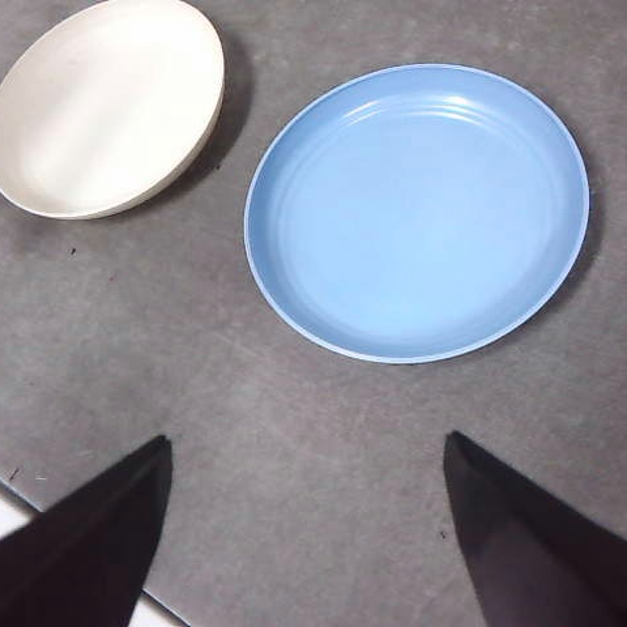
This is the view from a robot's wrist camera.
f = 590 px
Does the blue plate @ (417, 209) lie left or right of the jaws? right
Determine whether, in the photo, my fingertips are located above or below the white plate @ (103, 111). below
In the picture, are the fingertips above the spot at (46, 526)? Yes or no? yes
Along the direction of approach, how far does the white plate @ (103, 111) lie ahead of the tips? 15.3 in
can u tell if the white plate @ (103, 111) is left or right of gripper left
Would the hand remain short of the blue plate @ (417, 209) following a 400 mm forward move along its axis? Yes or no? no
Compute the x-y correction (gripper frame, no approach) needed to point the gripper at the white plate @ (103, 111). left 6.3 in / up 2.0 in
